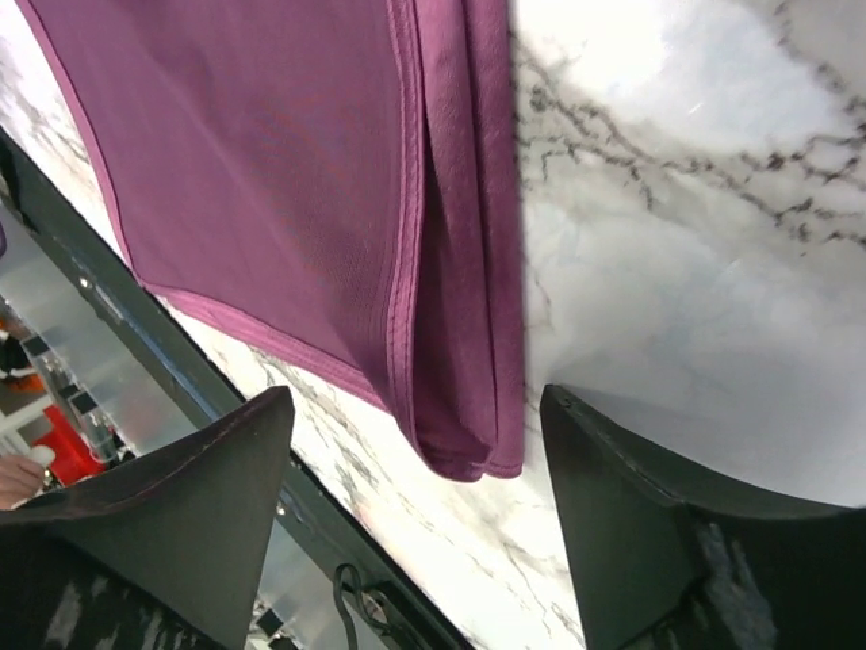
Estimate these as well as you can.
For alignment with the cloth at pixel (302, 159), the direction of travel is left.
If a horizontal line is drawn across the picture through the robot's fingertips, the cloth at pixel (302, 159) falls above it.
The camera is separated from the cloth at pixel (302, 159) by 0.153 m.
